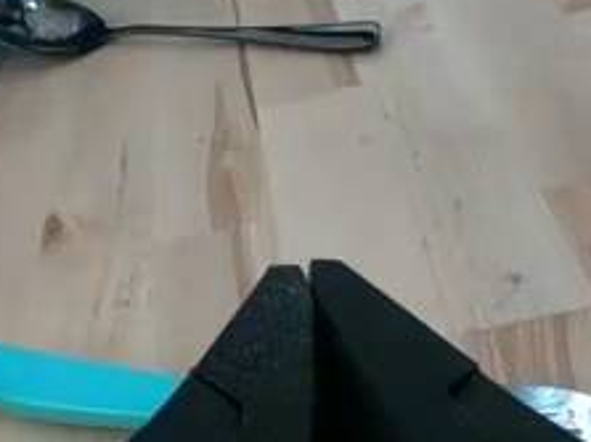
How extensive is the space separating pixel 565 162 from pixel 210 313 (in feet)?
0.42

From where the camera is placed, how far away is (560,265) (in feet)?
0.86

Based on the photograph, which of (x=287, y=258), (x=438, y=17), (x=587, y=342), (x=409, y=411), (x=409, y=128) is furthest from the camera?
(x=438, y=17)

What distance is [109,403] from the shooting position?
0.809ft

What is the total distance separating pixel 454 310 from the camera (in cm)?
25.7

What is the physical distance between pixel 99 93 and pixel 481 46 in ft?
0.55

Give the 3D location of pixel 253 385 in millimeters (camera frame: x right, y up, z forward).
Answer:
(-4, -14, 73)

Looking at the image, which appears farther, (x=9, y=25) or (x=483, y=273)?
(x=9, y=25)

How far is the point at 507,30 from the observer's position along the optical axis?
0.36 meters

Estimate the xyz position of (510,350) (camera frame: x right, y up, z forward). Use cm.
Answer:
(5.8, -3.5, 24.5)

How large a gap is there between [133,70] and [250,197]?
0.388 feet

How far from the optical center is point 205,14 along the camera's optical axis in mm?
414

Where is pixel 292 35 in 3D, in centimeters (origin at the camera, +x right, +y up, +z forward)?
(-0.2, 8.2, 37.6)

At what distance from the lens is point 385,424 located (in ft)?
0.23

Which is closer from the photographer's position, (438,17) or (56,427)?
(56,427)

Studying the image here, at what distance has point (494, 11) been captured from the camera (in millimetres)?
369

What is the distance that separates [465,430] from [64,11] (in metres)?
0.39

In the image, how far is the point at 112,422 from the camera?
9.69 inches

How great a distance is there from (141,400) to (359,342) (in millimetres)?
174

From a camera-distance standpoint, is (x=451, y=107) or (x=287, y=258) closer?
(x=287, y=258)

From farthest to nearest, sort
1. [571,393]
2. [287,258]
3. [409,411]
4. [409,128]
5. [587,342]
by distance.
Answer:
[409,128], [287,258], [587,342], [571,393], [409,411]

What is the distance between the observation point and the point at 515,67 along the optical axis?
34.0 cm

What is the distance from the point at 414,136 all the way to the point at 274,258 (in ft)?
0.25
